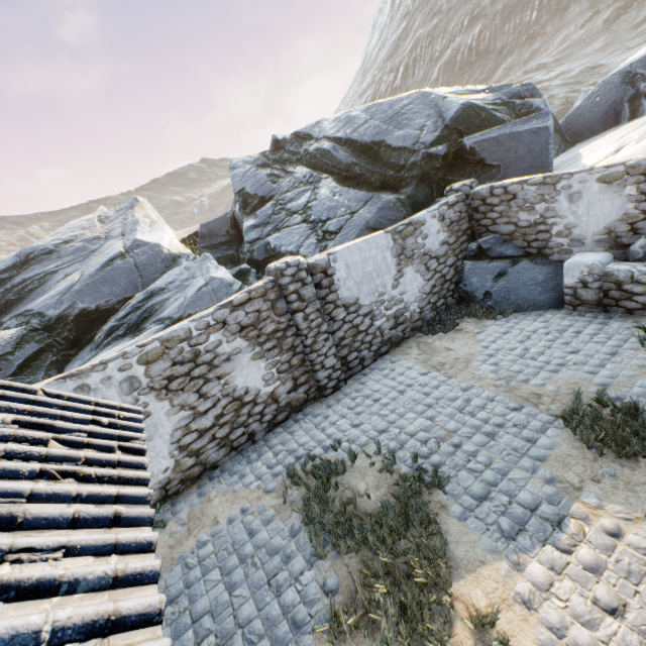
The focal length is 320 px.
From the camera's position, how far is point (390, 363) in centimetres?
800

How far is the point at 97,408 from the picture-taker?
274cm

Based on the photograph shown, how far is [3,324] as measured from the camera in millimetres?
13258

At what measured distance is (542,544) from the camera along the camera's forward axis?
144 inches

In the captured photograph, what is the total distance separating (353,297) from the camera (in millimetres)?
7621

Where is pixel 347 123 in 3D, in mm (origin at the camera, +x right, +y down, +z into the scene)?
(1076, -8674, 14055)

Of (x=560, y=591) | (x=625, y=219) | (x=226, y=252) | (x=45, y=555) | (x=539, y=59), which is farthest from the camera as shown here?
(x=539, y=59)

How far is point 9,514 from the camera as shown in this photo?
1.49 m

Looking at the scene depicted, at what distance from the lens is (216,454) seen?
6.50 meters

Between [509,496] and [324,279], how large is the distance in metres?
4.96

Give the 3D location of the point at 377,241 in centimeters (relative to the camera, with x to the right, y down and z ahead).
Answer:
(129, -194, 772)

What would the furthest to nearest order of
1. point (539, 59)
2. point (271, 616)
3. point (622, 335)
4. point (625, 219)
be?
point (539, 59) > point (625, 219) > point (622, 335) > point (271, 616)

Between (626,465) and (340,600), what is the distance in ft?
13.0

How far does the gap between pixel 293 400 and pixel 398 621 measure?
4336 millimetres

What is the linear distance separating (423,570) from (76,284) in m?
14.4

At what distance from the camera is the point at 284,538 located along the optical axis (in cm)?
472

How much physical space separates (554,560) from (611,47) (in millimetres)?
54913

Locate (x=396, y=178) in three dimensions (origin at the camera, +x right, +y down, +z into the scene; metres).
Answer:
(2.73, -5.41, 12.05)

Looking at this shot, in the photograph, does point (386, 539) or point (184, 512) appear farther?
point (184, 512)

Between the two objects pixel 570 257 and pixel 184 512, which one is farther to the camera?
pixel 570 257

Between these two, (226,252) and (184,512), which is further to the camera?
(226,252)

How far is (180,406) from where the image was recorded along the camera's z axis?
19.6 feet

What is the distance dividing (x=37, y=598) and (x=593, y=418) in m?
6.19
